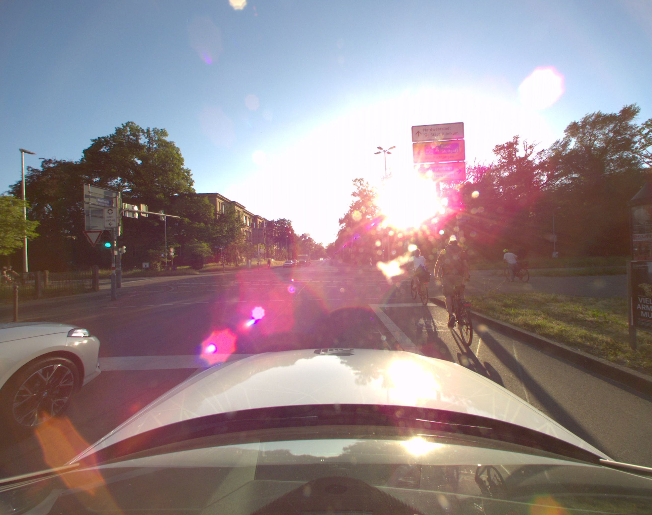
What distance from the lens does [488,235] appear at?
38273 mm

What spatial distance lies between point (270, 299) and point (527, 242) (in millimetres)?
43677

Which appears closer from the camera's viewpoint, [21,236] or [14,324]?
[14,324]

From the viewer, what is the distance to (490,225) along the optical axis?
3583cm

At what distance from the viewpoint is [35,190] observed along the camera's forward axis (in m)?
41.7

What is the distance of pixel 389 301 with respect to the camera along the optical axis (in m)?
8.31

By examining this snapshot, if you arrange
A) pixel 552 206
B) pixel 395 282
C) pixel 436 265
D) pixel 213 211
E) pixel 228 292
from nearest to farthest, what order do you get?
pixel 436 265 < pixel 228 292 < pixel 395 282 < pixel 552 206 < pixel 213 211

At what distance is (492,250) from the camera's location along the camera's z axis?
128 ft

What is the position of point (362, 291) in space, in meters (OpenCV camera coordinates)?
(1.43, 1.56, 10.77)

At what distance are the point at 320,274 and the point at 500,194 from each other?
32921mm

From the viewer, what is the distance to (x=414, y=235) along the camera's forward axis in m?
44.4

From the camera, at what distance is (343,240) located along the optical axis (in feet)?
174

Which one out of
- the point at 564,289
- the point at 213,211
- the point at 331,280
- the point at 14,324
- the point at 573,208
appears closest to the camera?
the point at 14,324

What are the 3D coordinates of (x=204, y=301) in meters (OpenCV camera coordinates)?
(-4.78, 1.72, 9.27)

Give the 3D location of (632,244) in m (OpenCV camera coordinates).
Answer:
(18.83, -0.71, 15.20)

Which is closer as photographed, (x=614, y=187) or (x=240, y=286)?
(x=240, y=286)

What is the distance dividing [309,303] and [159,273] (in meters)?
31.1

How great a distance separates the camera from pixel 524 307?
6.32 meters

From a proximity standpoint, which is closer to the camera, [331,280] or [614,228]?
[331,280]

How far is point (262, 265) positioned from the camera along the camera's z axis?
51.8 m

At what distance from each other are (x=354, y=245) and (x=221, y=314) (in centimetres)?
4425

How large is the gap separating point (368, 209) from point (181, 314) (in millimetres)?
44387

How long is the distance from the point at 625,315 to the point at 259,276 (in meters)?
21.2
